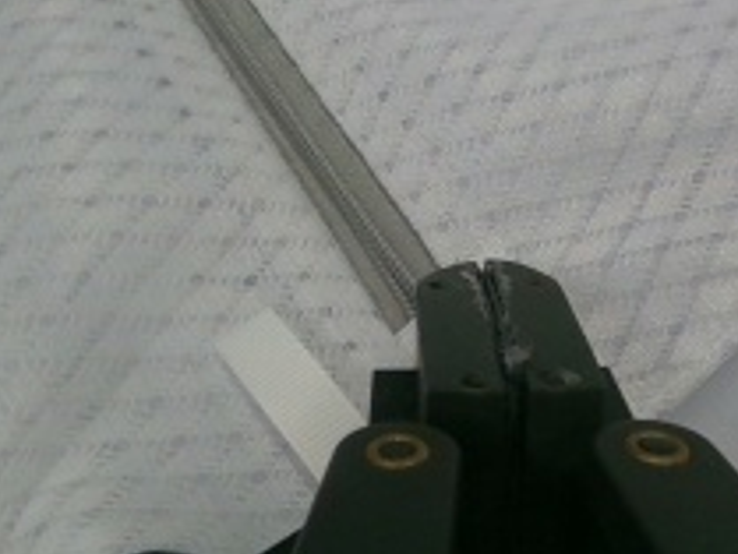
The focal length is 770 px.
The surface at <330, 37> closer than the surface at <570, 372>? -> no
how far the surface at <139, 449> from the surface at <570, 372>
(Unit: centimeters) Just the number. -> 5.4
Estimate depth: the surface at <316, 164>. (Unit: centimeters) Just the number. -> 11.5
What distance separates the surface at <294, 425> from the camera in centimeters? Just the number. -> 8.8
how far away is the surface at <121, 541> from the camera in this shot
(Unit: centimeters) Just the number. -> 9.1
How far away does the surface at <266, 37> sit from the point where this was shot in centimeters? Just the number. -> 13.7
